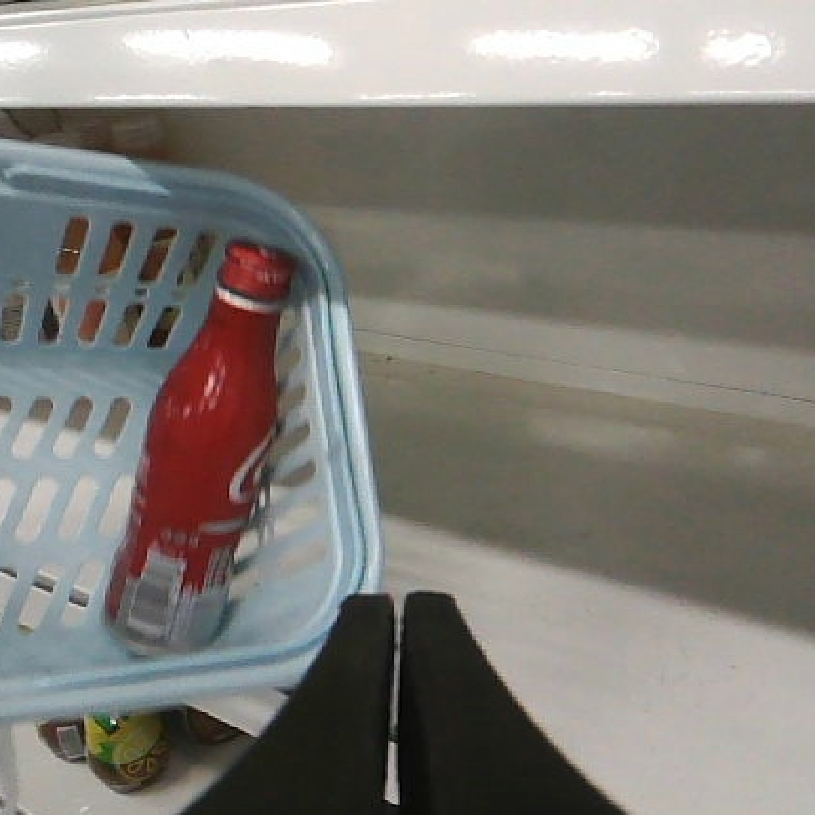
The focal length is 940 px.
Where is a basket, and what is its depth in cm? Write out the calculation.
Position in the image: (347, 446)
Endpoints: (86, 153), (86, 715)
Span in the image = 715 − 153 = 562 px
True span ≈ 18.9 cm
Depth = focal length × true span / span in the image = 940 × 18.9 / 562 = 31.6 cm
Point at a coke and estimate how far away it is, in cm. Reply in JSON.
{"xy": [197, 467], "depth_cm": 38.8}
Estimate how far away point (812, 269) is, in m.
0.573
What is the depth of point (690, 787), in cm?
37.7
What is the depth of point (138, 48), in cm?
31.1
